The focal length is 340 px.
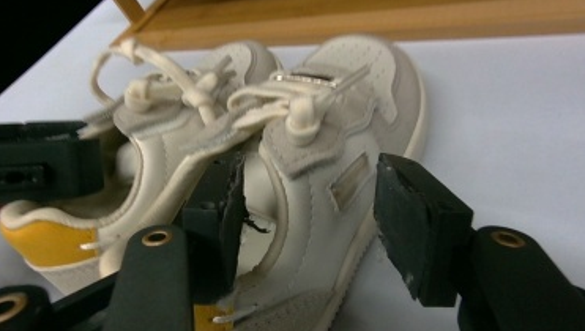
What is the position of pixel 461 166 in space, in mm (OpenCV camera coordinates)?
(71, 0, 146)

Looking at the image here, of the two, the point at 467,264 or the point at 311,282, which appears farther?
the point at 311,282

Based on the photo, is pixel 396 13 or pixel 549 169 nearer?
pixel 549 169

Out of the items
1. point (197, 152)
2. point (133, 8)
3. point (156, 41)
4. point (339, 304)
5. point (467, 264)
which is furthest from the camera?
point (133, 8)

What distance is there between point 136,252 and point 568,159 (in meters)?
0.15

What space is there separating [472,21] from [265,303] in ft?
0.59

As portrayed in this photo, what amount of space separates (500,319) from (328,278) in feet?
0.21

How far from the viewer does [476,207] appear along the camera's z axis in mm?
134

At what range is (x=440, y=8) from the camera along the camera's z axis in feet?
0.65

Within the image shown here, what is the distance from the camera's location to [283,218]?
0.10m

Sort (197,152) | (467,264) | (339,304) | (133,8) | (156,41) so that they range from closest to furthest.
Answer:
(467,264)
(197,152)
(339,304)
(156,41)
(133,8)

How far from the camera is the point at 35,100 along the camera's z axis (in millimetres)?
347

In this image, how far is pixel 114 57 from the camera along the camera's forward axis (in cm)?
34.0

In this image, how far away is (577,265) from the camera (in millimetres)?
113

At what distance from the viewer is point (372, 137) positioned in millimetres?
118

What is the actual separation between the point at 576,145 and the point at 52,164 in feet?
0.62

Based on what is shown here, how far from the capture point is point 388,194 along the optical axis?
0.297 ft

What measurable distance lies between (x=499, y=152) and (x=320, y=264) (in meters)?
0.09

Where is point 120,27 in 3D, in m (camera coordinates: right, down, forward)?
(-0.200, -0.161, 0.386)

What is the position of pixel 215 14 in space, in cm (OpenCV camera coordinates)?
(-7.1, -13.8, 30.7)

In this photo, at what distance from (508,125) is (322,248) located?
10.1 cm

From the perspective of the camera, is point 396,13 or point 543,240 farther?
point 396,13

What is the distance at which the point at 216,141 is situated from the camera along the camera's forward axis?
0.339 ft
